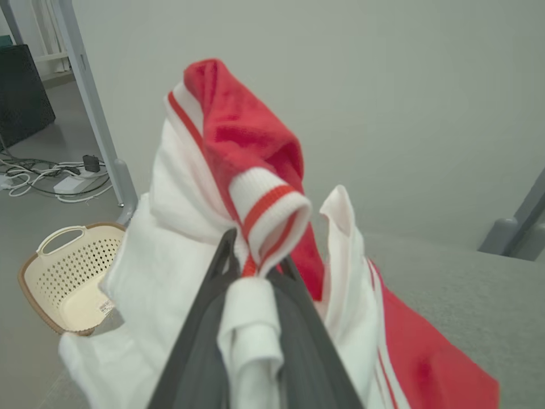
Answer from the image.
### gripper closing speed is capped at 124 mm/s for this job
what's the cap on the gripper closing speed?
it's capped at 124 mm/s.

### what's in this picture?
a dark gripper is holding a bunched-up red and white garment in front of a pale grey panel, with a perforated basket off to the left.

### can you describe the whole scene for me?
a red and white piece of clothing with striped trim is held up by a dark gripper over a grey surface. to the left there's a beige basket with holes in it, and behind that some cables and a power strip lie on the floor near a black boxy object. a plain pale grey panel fills most of the background.

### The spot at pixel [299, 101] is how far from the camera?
0.574 metres

